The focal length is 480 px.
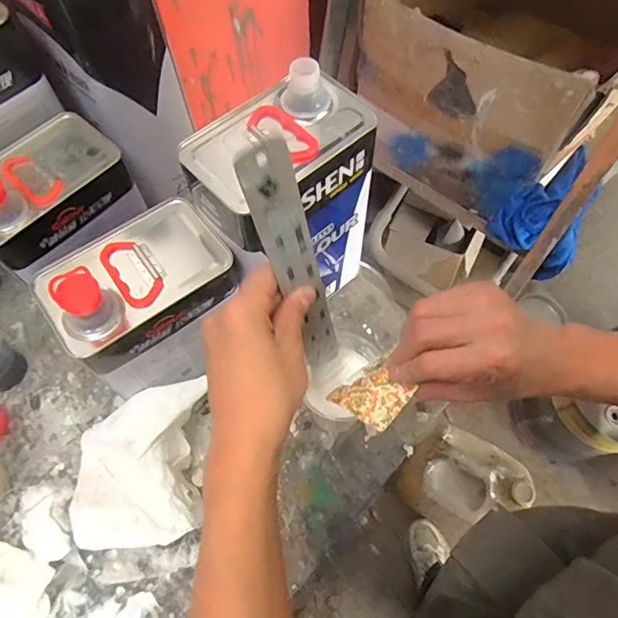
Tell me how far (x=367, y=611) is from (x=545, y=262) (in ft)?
3.20

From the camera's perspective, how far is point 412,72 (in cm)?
71.6

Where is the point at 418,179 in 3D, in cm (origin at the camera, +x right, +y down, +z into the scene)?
(20.5, -24.2, 89.4)

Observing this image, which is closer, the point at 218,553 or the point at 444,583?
the point at 218,553

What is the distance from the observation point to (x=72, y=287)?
0.40 m

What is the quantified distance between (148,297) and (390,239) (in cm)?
86.9

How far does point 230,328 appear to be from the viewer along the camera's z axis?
0.975ft

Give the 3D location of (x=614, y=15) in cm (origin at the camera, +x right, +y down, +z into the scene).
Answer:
(57.8, -55.4, 90.8)

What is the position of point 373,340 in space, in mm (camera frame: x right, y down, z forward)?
(84, 41, 624)

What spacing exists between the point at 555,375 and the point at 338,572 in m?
1.12

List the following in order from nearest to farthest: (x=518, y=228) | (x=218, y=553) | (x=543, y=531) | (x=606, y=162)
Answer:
(x=218, y=553), (x=543, y=531), (x=606, y=162), (x=518, y=228)

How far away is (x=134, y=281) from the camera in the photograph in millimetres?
447

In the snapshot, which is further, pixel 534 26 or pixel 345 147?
pixel 534 26

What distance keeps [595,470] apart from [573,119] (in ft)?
3.56

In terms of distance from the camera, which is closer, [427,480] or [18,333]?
[18,333]

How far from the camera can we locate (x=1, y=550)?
0.49m

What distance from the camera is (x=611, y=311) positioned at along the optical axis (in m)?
1.54

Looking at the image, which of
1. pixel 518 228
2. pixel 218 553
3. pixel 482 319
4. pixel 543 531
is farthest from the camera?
pixel 518 228

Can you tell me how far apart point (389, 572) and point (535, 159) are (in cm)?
105.9

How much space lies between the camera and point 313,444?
567 millimetres

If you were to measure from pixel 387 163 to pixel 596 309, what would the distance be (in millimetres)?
1027

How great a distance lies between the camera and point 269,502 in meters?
0.27

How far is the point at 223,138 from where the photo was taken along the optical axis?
0.43 metres
